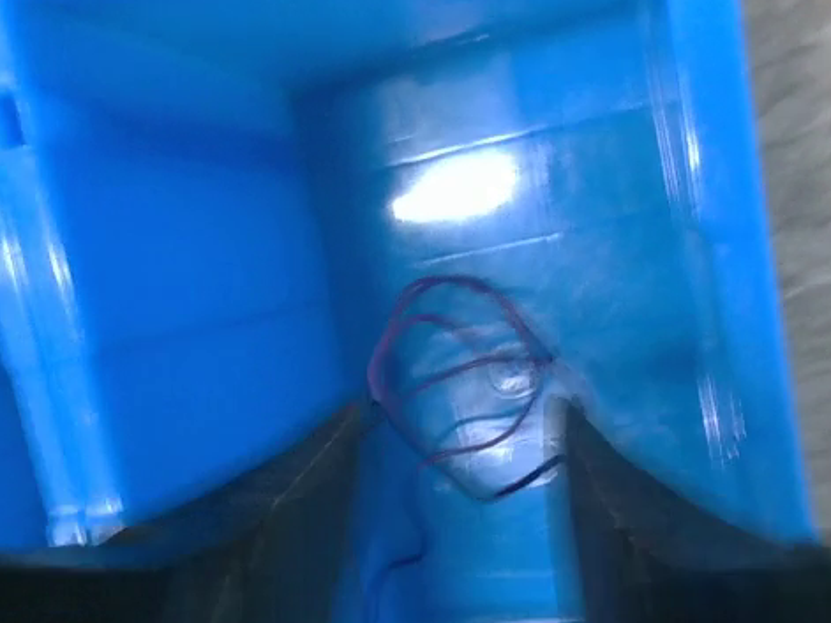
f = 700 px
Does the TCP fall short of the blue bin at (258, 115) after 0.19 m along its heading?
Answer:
no
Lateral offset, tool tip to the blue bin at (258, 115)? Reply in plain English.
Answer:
Lining my fingers up with the blue bin at (258, 115) takes a sideways move of 0.070 m left.
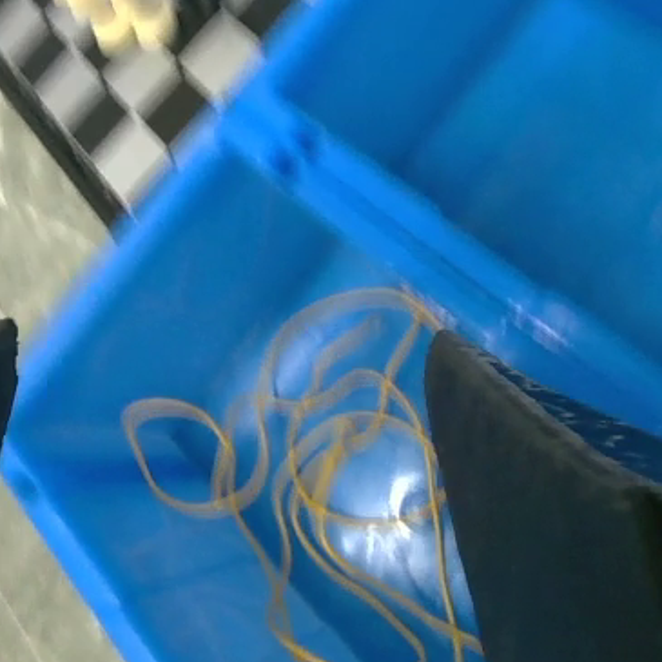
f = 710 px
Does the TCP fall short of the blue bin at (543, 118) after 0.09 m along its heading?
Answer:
yes
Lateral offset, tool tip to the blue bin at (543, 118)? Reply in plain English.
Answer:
Lining my fingers up with the blue bin at (543, 118) takes a sideways move of 0.132 m right.
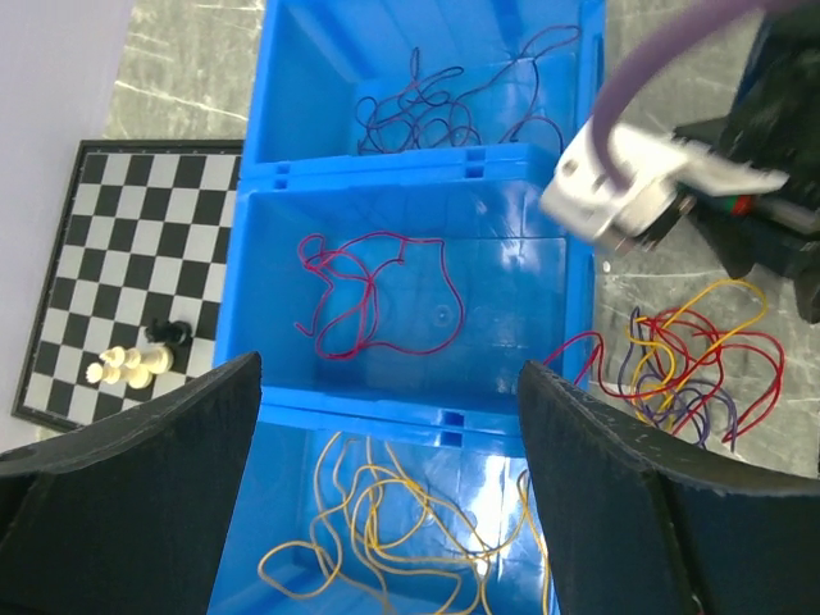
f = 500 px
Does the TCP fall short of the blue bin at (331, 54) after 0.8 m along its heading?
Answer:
no
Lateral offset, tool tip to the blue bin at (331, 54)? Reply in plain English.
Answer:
Lining my fingers up with the blue bin at (331, 54) takes a sideways move of 0.064 m left.
